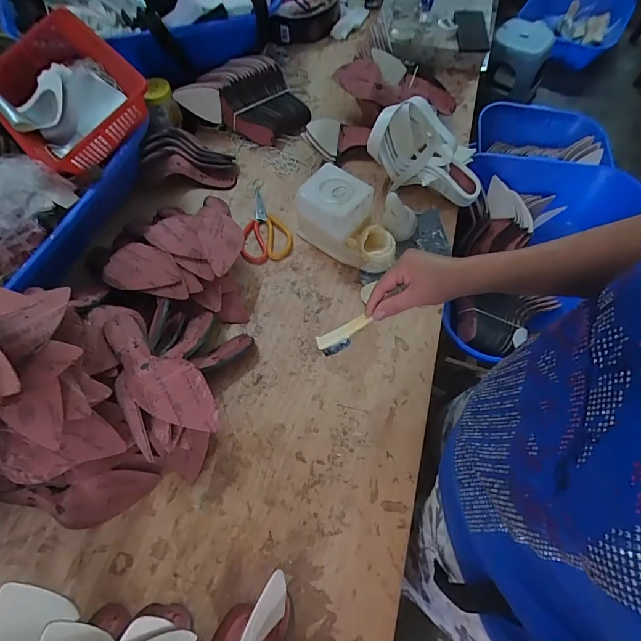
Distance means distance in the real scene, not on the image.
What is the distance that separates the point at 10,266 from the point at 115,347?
0.721ft

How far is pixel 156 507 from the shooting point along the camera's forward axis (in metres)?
0.591

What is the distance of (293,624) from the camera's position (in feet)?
1.719

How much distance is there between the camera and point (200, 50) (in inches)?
32.89

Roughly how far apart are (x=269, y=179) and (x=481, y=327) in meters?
0.606

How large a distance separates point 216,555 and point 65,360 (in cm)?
34.9

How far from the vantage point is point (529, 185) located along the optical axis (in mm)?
1045

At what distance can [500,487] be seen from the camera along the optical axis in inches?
10.64

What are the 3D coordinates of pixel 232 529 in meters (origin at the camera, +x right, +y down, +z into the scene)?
(-0.132, 0.315, 0.578)

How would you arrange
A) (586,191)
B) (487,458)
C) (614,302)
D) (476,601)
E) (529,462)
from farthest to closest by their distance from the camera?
(586,191), (476,601), (487,458), (529,462), (614,302)

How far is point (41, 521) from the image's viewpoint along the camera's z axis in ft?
1.930

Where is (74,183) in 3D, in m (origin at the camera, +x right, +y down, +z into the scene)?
(-0.427, -0.238, 0.666)

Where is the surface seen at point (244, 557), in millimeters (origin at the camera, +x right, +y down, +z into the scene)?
(-111, 347, 563)

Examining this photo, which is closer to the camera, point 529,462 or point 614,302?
point 614,302

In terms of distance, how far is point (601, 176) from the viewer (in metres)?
1.022

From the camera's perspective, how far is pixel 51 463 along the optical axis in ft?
1.683

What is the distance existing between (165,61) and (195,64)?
7.7 cm

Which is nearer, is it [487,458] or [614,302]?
[614,302]

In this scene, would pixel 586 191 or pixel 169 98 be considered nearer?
pixel 169 98

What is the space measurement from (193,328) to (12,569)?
42.5 cm

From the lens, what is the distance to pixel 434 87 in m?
0.894

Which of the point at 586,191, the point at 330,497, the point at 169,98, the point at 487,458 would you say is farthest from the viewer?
the point at 586,191

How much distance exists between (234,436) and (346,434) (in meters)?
0.186
